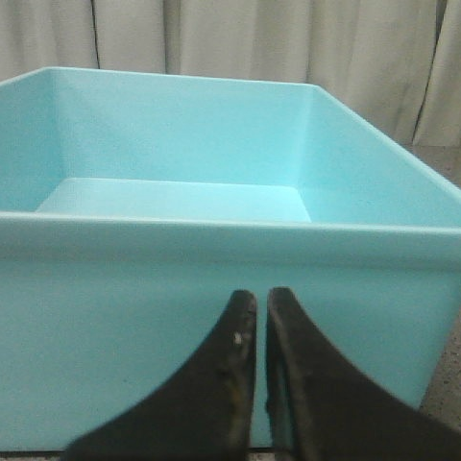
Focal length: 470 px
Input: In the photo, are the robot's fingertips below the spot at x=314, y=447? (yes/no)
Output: No.
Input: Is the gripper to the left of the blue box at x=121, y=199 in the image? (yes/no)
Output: No.
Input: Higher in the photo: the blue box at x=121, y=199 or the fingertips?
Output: The blue box at x=121, y=199.
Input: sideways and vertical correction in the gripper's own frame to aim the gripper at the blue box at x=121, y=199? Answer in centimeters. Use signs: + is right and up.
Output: -11.6, -6.3
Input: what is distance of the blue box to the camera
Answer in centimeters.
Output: 41.4
